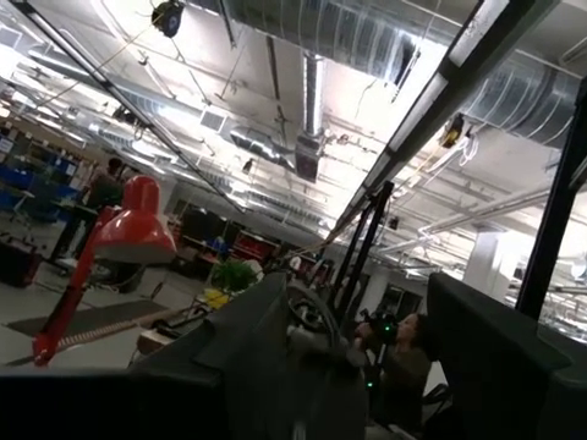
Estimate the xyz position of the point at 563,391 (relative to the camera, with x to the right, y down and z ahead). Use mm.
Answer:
(38, 24, 52)

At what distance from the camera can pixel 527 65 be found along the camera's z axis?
225.0cm

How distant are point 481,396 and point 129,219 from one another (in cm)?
64.0

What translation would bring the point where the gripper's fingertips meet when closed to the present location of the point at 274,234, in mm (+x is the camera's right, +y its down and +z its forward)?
(-297, 196, 6041)

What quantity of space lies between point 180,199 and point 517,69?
5.004 m

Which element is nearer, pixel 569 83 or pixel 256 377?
pixel 256 377

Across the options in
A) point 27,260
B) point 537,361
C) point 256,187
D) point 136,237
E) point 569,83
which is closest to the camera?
point 537,361

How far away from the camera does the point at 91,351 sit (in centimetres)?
355.7

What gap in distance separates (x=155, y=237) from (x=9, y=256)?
5.001 metres

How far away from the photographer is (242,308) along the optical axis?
8.1 centimetres

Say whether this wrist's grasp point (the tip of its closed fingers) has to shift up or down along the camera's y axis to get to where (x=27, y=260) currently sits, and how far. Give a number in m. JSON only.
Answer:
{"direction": "down", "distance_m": 0.443}

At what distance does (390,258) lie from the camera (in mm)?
5710

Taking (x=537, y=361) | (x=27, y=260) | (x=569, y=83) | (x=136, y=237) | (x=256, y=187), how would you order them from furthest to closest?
1. (x=256, y=187)
2. (x=27, y=260)
3. (x=569, y=83)
4. (x=136, y=237)
5. (x=537, y=361)

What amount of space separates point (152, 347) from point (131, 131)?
4.846 m

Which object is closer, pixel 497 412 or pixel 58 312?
pixel 497 412

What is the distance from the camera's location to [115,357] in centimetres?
358.2

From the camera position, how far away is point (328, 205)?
6.063 meters

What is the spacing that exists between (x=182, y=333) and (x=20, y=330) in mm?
2136

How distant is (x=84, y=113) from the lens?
19.178 feet

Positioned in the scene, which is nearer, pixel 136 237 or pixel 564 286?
pixel 136 237

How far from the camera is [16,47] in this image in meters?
5.260

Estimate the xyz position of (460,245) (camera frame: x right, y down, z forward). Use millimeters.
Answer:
(2431, 364, 5566)

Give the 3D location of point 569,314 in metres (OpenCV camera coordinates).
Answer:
(3.690, 1.269, 4.949)

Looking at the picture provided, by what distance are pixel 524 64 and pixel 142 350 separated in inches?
102.09

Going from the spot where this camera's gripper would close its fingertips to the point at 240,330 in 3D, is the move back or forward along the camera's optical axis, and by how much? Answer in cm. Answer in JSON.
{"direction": "back", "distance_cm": 3.7}

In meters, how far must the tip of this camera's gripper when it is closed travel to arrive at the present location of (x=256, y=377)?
0.046

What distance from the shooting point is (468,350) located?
0.078 metres
